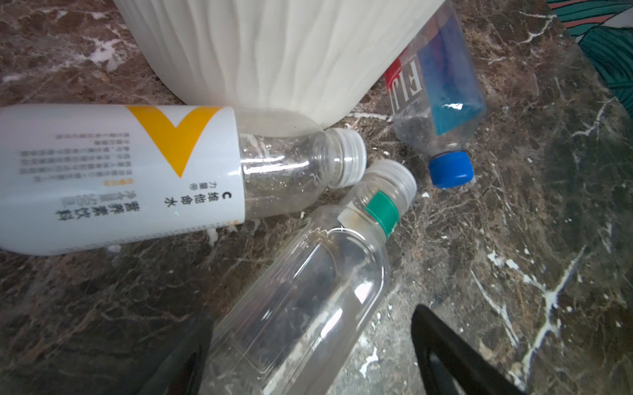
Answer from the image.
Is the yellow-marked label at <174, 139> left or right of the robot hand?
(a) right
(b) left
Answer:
(b) left
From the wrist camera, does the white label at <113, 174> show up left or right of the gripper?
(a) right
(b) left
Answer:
(b) left
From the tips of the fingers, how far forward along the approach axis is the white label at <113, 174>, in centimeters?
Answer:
2.8 cm
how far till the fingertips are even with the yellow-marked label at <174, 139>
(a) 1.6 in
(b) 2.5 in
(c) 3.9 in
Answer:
(a) 1.6 in
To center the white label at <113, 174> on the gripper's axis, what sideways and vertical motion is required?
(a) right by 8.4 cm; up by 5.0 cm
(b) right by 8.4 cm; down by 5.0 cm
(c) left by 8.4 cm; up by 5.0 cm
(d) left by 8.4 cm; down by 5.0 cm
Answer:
(c) left by 8.4 cm; up by 5.0 cm
